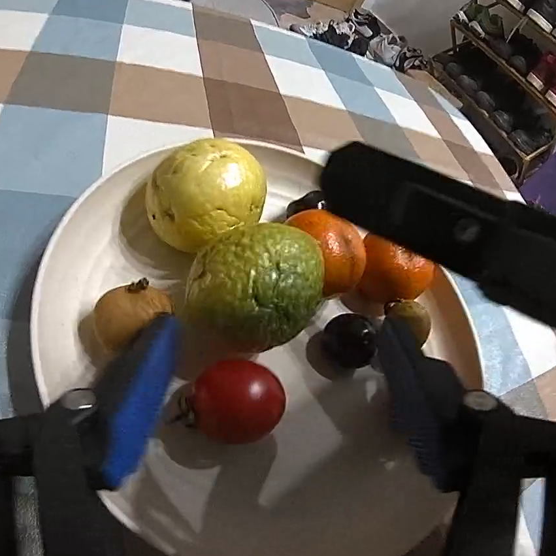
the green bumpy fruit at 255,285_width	5.1 centimeters.
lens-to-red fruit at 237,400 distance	13.2 centimeters.
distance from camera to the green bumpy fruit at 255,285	14.6 centimeters.
